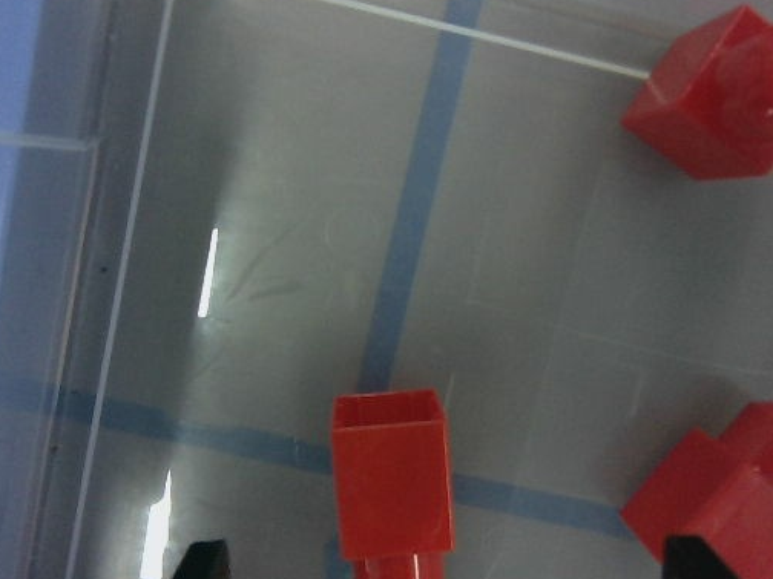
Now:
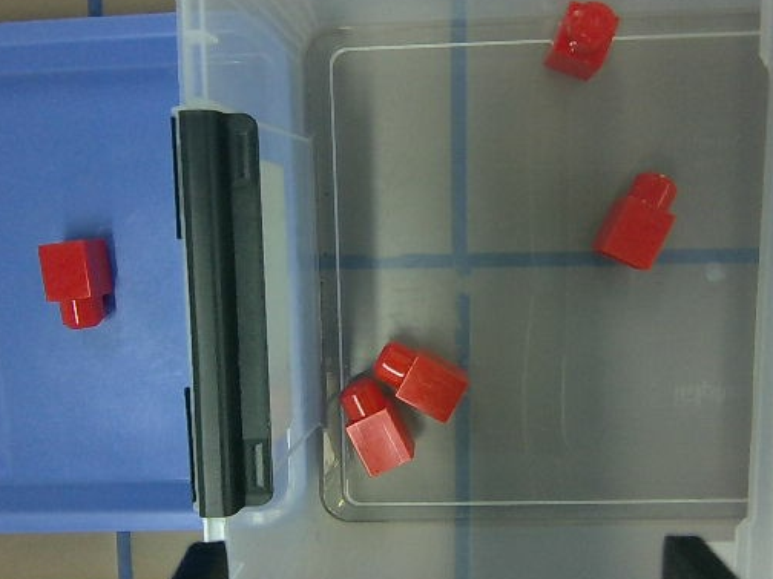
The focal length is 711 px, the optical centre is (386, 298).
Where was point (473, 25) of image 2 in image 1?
out of view
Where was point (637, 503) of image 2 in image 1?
out of view
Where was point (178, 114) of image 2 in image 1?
out of view
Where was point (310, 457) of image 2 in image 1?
out of view
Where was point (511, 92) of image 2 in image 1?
[540, 161]
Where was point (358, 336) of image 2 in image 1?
[105, 570]
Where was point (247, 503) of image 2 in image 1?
out of view
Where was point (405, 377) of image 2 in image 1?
out of view
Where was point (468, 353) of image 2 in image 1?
out of view
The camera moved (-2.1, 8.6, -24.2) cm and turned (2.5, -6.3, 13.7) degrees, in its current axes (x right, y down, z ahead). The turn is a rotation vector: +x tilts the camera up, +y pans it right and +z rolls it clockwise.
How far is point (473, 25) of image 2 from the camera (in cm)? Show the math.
Match in image 1: out of view, so can't triangulate
Depth by eye ~ 44.5 cm
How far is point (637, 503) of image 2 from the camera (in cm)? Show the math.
Match in image 1: out of view, so can't triangulate
Depth by eye ~ 47.4 cm
